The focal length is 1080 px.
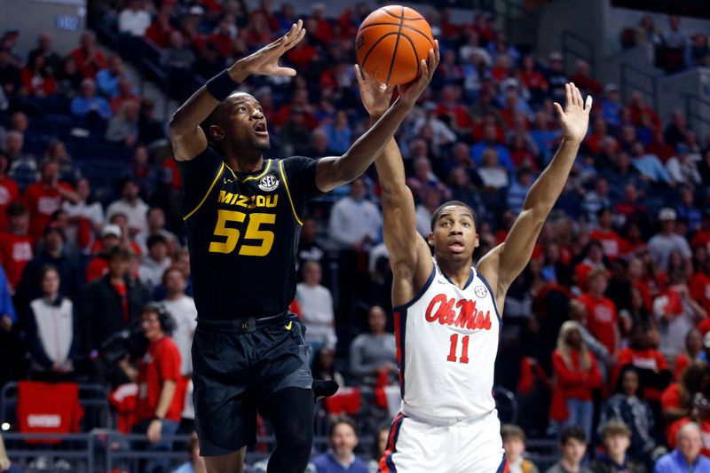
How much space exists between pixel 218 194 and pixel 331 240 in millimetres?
8432

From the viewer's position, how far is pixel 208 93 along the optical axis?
5.35 m

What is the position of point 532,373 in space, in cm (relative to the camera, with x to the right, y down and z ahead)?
(204, 157, 1241)

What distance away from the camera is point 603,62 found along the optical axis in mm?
24359

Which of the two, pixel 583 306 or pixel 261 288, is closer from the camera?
pixel 261 288

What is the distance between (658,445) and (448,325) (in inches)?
269

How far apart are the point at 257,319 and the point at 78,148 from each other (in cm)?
971

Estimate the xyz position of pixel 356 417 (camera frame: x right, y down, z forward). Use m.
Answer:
(0.01, 1.91, 11.41)

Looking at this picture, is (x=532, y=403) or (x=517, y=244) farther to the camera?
(x=532, y=403)

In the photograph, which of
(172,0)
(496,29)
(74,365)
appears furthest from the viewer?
(496,29)

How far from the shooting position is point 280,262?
18.4ft

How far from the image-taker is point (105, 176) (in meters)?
14.1

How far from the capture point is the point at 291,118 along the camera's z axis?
15859 mm

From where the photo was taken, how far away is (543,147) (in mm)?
18594

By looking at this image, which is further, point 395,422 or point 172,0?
point 172,0

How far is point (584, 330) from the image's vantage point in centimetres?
1254

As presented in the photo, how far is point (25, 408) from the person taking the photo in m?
10.2

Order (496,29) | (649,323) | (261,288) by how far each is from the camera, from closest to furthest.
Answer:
(261,288), (649,323), (496,29)

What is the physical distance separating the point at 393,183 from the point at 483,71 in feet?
48.1

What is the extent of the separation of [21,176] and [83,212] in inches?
48.9

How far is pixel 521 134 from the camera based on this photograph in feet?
58.8

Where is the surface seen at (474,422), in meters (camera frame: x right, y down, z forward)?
(0.66, 1.04, 6.02)

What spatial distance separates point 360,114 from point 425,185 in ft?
8.79
